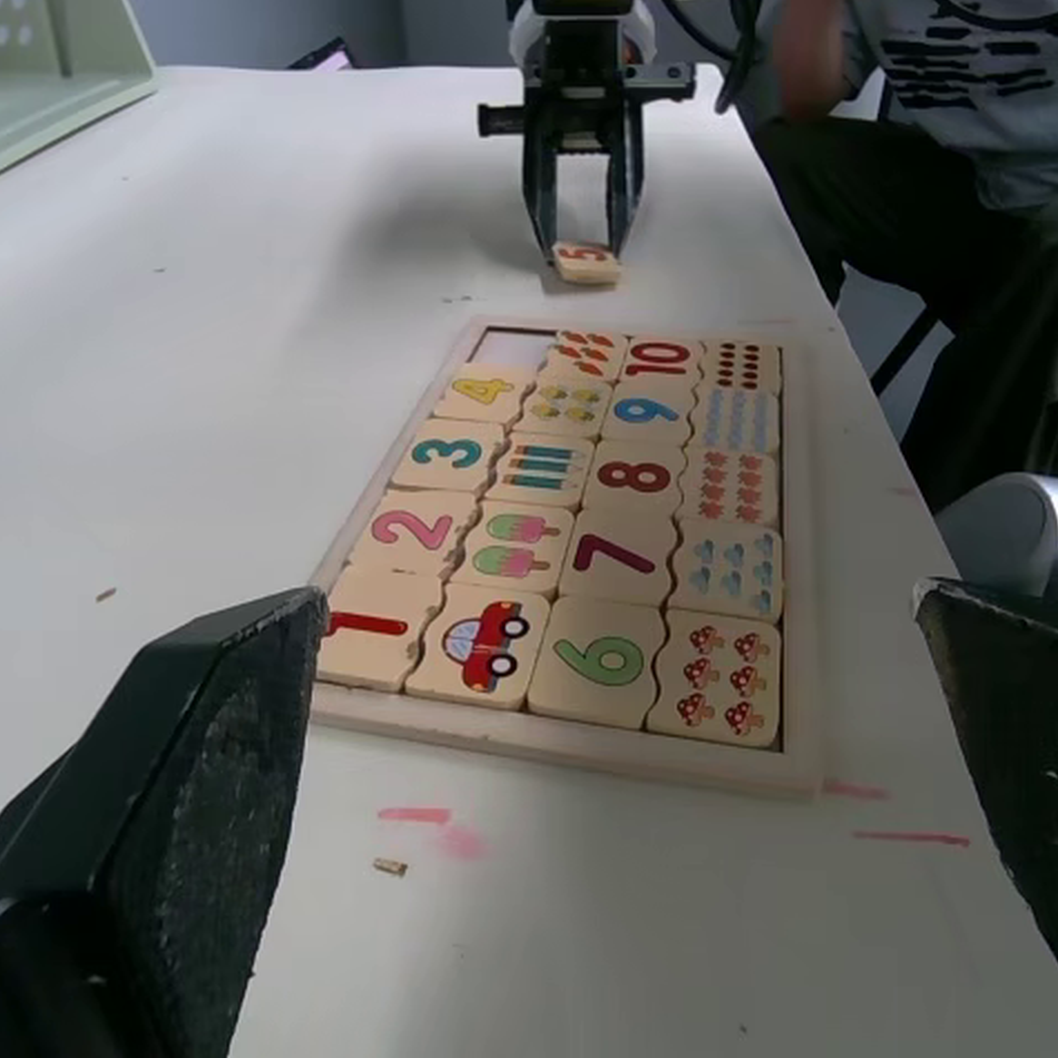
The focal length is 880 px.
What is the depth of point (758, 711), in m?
0.193
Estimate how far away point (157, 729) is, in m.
0.066
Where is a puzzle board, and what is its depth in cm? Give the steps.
Location: (569, 569)
Edge pixels: (337, 538), (811, 567)
Size in the image = sqrt((811 - 337)**2 + (567 - 538)**2) = 475 px
Actual size ~ 12.9 cm
Distance = focal length * actual size / size in the image = 880 * 12.9 / 475 = 23.9 cm
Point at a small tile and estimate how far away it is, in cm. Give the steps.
Location: (716, 667)
Edge pixels: (654, 668), (780, 688)
Size in the image = sqrt((780 - 654)**2 + (688 - 668)**2) = 128 px
Actual size ~ 2.8 cm
Distance = focal length * actual size / size in the image = 880 * 2.8 / 128 = 19.2 cm
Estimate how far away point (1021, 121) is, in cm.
94.8
